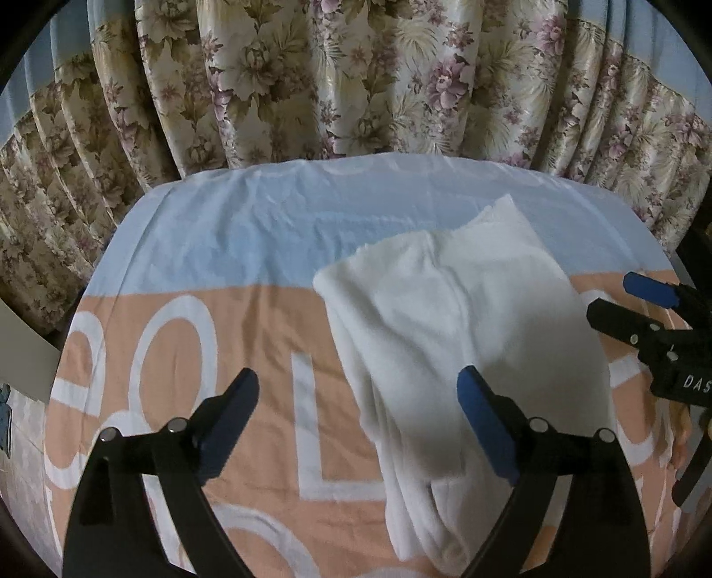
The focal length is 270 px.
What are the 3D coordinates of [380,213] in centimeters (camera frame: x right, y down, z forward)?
(2.7, -9.0, 30.0)

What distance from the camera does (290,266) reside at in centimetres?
25.4

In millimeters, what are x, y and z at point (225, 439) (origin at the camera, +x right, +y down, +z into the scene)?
(-43, 49, 74)

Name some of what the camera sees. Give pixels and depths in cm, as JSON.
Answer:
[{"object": "bed sheet", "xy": [213, 248], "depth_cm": 26.7}, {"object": "flowered curtain", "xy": [356, 75], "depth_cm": 42.1}, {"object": "white knit garment", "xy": [450, 337], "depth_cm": 16.0}]

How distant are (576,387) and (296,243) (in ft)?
0.915

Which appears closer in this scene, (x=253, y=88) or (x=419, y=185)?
(x=419, y=185)

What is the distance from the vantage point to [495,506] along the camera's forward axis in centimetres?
10.1

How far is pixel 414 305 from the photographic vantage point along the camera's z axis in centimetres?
17.5

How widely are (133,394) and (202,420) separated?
0.187 meters

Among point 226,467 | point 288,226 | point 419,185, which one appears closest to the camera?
point 226,467

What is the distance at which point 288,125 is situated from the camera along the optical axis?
53.2 centimetres

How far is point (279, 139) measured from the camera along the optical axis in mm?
538

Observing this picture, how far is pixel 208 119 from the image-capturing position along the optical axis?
0.471m

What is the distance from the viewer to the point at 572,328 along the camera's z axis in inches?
6.35

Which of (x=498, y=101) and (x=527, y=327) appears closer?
(x=527, y=327)

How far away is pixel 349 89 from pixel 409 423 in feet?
1.875

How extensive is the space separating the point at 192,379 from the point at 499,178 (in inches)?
18.53

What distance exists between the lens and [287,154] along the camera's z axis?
1.916 ft
